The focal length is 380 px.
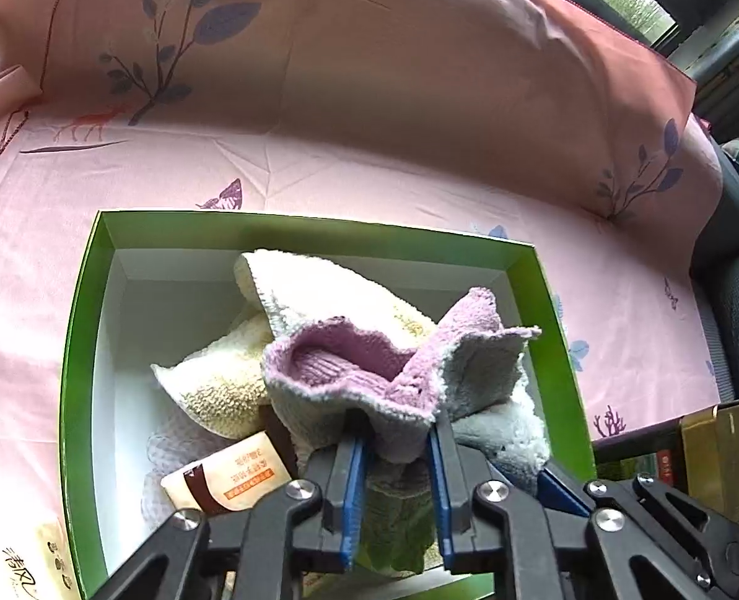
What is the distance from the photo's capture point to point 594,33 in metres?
0.32

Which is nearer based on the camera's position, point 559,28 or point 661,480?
point 661,480

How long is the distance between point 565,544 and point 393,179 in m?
0.32

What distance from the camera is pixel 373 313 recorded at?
0.575 ft

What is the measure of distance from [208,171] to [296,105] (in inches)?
4.82

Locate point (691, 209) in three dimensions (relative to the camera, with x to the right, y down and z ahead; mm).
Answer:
(528, -163, 450)

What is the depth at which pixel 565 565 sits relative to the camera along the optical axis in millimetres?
55

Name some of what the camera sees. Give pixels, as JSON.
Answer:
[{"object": "green box", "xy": [76, 389]}, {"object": "purple-grey cloth", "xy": [401, 370]}]

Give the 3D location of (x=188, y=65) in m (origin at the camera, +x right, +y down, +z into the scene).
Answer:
(-0.178, -0.226, 0.285)

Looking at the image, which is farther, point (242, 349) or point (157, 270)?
point (157, 270)

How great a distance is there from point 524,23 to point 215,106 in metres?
0.32

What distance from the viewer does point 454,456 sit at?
86 millimetres

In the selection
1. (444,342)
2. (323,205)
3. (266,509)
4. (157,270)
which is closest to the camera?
(266,509)

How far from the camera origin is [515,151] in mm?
386

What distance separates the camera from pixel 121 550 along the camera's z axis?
0.13 meters

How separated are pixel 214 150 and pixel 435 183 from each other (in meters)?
0.20

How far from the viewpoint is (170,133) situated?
26.9cm

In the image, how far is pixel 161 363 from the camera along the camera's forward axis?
0.638 ft
